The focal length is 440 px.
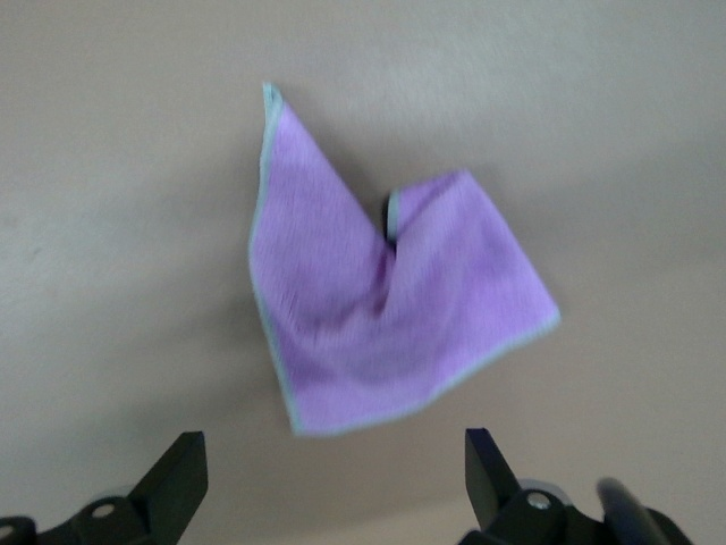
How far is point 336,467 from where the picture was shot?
0.313 metres

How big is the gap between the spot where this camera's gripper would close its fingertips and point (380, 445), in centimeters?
15.8

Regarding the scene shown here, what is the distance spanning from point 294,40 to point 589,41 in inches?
6.22

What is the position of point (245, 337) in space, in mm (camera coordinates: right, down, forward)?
(-79, 42, 287)

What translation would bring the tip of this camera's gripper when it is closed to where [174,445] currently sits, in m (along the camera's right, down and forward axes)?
(-0.049, -0.006, -0.027)

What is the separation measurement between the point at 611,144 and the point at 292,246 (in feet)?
0.634

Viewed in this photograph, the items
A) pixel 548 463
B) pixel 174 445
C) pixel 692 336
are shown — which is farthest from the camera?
pixel 548 463

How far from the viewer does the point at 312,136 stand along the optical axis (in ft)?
0.819

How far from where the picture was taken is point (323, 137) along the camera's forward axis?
250 millimetres

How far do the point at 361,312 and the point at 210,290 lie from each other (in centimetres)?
9.6

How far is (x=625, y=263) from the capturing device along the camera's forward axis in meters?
0.266

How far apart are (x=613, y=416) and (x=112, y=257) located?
1.130 ft

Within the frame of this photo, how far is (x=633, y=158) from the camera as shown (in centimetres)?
24.8

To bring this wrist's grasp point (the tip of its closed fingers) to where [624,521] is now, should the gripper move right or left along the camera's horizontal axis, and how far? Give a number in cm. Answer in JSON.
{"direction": "right", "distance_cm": 6.6}

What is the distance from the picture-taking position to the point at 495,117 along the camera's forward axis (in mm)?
244

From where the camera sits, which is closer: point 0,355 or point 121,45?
point 121,45

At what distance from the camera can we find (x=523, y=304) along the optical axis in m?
0.273

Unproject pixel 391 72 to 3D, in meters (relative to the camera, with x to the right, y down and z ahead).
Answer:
(0.014, -0.110, 0.239)

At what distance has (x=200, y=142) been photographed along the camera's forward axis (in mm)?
251

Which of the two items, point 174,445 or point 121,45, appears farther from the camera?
point 121,45

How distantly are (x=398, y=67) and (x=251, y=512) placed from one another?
1.056ft

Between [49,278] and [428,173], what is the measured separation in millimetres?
247

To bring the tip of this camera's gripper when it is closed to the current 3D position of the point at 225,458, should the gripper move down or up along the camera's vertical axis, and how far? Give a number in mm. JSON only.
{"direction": "down", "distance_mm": 72}

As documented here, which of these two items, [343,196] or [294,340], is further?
[294,340]

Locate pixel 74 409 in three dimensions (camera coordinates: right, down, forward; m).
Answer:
(-0.204, 0.095, 0.305)

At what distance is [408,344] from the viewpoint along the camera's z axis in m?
0.284

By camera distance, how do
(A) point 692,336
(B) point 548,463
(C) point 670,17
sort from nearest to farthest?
(C) point 670,17 → (A) point 692,336 → (B) point 548,463
